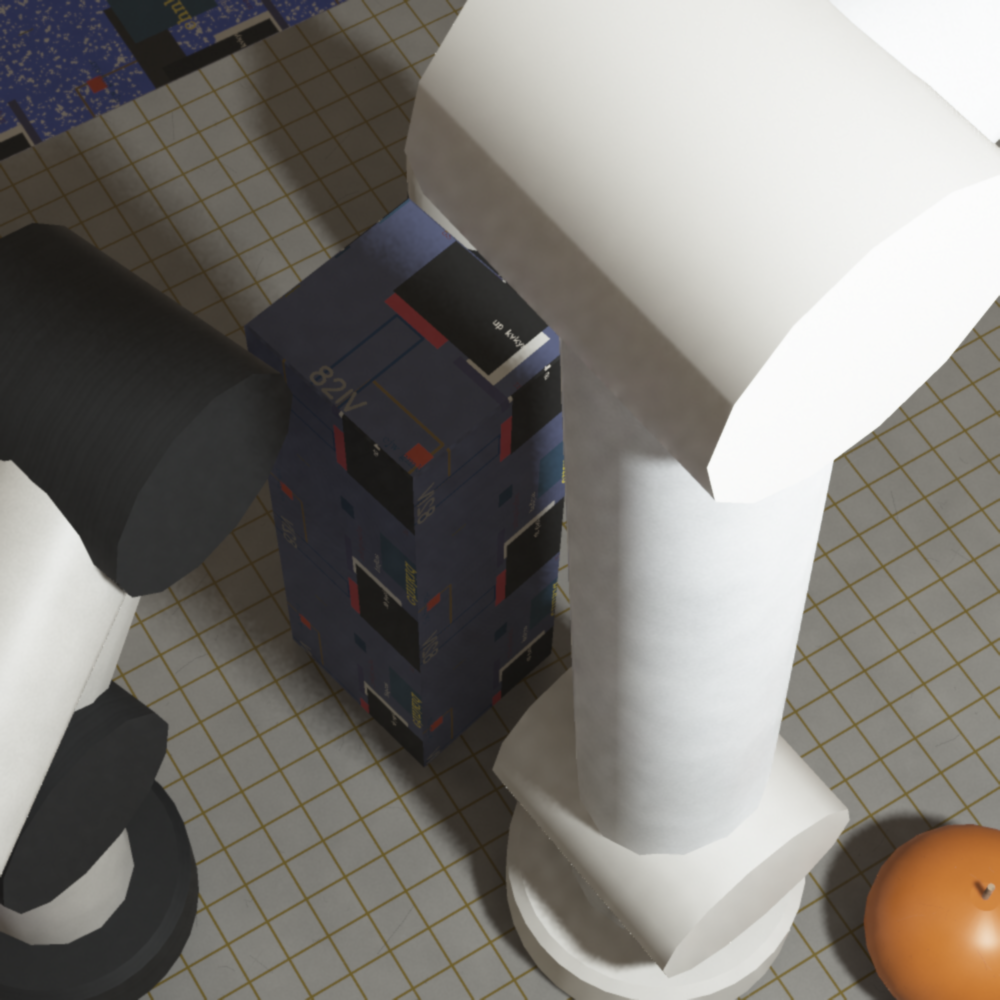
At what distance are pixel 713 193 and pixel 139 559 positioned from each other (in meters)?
0.271

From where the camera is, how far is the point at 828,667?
2.924 ft

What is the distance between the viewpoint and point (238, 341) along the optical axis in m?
0.957

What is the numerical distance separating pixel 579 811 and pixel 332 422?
0.155 meters

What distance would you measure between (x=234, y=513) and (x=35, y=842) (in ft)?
0.376

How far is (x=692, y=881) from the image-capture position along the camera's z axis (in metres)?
0.721

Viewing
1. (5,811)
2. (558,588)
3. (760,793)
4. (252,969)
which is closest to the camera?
(5,811)

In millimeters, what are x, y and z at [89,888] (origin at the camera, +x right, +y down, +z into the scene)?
(-137, 130, 770)

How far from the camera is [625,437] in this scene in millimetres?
474

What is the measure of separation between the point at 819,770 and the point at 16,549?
374 mm

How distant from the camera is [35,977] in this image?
2.604ft

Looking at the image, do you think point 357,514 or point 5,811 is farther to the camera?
point 357,514

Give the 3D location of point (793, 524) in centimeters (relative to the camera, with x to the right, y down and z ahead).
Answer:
(6.6, 0.6, 51.9)

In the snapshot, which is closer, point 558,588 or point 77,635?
point 77,635

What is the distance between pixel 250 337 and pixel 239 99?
34.8cm

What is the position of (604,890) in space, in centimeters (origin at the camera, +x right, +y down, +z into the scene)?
(3.4, 12.7, 74.8)

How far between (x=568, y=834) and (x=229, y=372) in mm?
222

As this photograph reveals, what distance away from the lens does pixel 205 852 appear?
852mm

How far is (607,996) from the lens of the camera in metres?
0.803

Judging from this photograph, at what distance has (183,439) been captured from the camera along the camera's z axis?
0.598 m

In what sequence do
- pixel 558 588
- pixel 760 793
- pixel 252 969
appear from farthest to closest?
1. pixel 558 588
2. pixel 252 969
3. pixel 760 793

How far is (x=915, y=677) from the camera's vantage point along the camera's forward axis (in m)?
0.890

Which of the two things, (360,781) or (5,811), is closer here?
(5,811)
